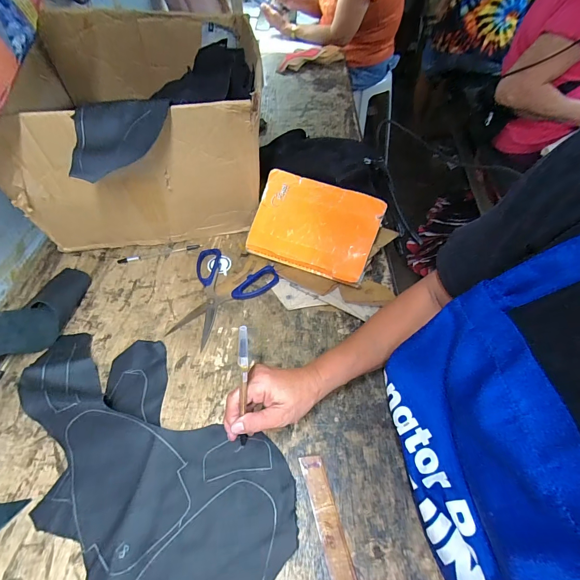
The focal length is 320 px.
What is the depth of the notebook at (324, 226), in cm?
51.2
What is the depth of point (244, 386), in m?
0.325
